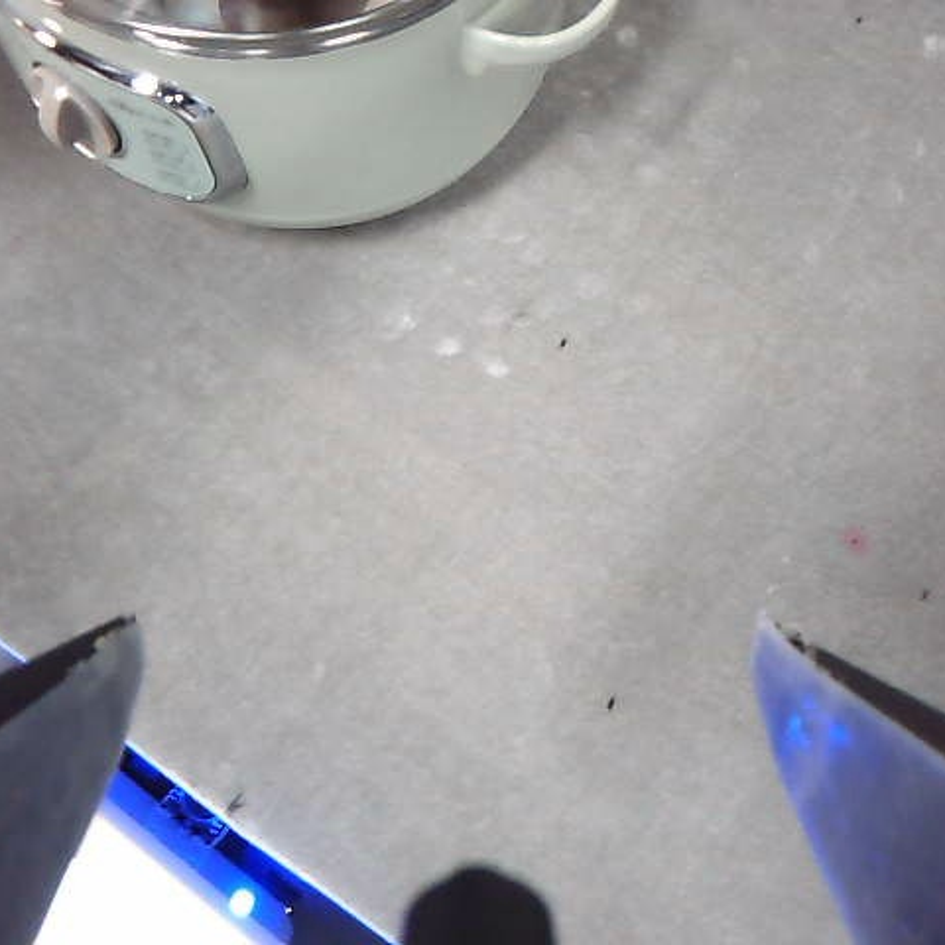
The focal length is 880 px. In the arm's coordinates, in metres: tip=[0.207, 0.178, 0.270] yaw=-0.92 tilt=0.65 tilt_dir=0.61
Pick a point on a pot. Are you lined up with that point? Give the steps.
Pot: at (335, 138)
Spot straight below the gripper: (439, 697)
Error right in the image ~ -0.046 m
Error up in the image ~ 0.210 m
Image right, in the arm's axes = (cos(yaw), sin(yaw)) = (cos(-0.92), sin(-0.92)) = (0.606, -0.796)
Image up, in the arm's axes = (-sin(yaw), cos(yaw)) = (0.796, 0.606)
Move = error right * image right + error up * image up = -0.046 * (0.606, -0.796) + 0.210 * (0.796, 0.606) = (0.139, 0.164) m
New position = tip + move = (0.207, 0.178) + (0.139, 0.164) = (0.346, 0.342) m
Length of the move = sqrt(0.139**2 + 0.164**2) = 0.215 m
Lined up (within 0.02 m)? 0.215 >= 0.02, so no
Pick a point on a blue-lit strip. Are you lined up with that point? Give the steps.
Blue-lit strip: at (197, 829)
Spot straight below the gripper: (439, 697)
Error right in the image ~ -0.019 m
Error up in the image ~ -0.018 m
Image right, in the arm's axes = (cos(yaw), sin(yaw)) = (cos(-0.92), sin(-0.92)) = (0.606, -0.796)
Image up, in the arm's axes = (-sin(yaw), cos(yaw)) = (0.796, 0.606)
Move = error right * image right + error up * image up = -0.019 * (0.606, -0.796) + (-0.018) * (0.796, 0.606) = (-0.026, 0.004) m
New position = tip + move = (0.207, 0.178) + (-0.026, 0.004) = (0.181, 0.182) m
Length of the move = sqrt((-0.026)**2 + 0.004**2) = 0.026 m
Lined up (within 0.02 m)? 0.026 >= 0.02, so no
